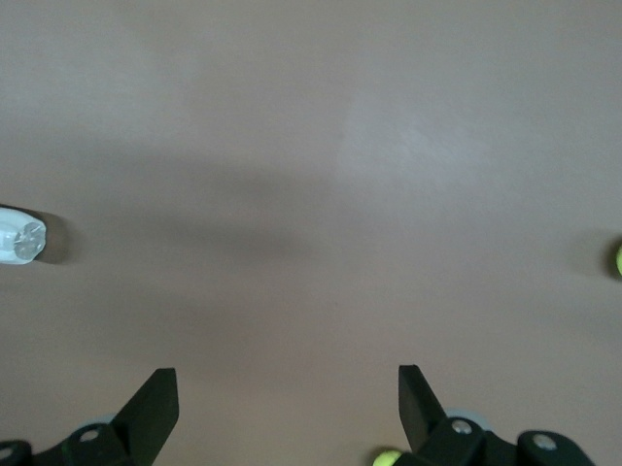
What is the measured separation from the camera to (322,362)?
55.7 centimetres

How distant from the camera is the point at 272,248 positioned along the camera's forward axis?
527mm

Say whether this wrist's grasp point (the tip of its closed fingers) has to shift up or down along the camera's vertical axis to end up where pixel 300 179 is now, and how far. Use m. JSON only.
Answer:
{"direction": "up", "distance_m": 0.134}

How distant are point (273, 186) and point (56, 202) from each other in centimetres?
31.6

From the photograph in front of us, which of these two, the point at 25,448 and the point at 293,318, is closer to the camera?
the point at 25,448

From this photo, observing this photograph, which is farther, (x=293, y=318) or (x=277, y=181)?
(x=293, y=318)

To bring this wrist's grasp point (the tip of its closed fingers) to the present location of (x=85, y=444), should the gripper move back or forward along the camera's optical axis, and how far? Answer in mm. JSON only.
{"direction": "back", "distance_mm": 65}

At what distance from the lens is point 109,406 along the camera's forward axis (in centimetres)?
60.0

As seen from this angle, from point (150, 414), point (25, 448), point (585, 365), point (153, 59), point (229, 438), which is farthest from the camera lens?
point (229, 438)

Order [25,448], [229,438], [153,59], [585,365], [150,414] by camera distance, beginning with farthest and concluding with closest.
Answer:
[229,438] → [585,365] → [153,59] → [150,414] → [25,448]

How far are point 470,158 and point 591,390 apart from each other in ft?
1.252

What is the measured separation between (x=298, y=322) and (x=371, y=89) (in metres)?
0.334

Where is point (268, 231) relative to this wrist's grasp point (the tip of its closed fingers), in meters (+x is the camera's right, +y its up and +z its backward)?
(-0.051, 0.064, -0.359)

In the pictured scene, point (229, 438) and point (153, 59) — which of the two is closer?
point (153, 59)

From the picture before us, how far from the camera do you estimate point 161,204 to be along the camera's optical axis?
0.526 m

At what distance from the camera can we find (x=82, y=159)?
0.520 metres

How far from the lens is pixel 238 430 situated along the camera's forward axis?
59.2cm

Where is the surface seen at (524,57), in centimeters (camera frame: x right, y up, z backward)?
(25.7, 21.6, -45.4)

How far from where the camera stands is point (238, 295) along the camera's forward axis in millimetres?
546

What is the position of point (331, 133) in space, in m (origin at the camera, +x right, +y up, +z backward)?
(0.024, 0.132, -0.490)

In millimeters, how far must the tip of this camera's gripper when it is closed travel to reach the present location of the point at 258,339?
411

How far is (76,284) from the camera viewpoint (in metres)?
0.560

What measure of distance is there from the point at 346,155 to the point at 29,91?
1.436 ft

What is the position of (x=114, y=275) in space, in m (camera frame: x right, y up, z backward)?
(-0.295, -0.060, -0.553)

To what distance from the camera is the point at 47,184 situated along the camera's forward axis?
1.741 feet

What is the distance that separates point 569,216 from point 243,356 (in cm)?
49.3

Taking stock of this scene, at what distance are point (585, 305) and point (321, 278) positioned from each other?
36.5 cm
